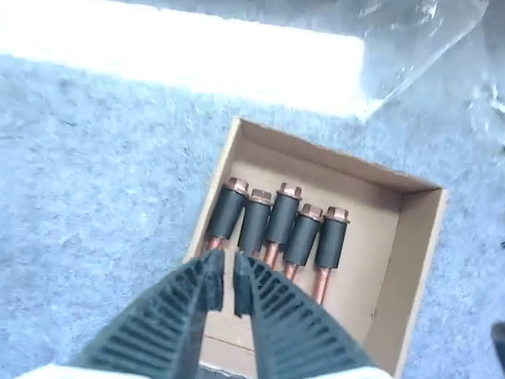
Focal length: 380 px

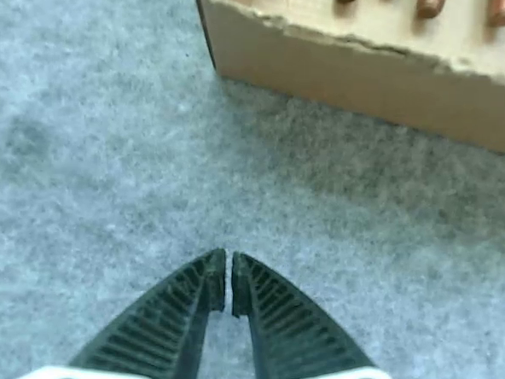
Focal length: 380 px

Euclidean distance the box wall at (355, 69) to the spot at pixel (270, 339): 0.08 m
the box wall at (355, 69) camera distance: 0.11 m
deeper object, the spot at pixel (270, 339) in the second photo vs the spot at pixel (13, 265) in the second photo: The spot at pixel (13, 265) in the second photo
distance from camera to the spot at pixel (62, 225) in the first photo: 0.28 m
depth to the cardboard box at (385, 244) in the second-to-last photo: 0.30 m
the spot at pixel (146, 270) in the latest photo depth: 0.14 m
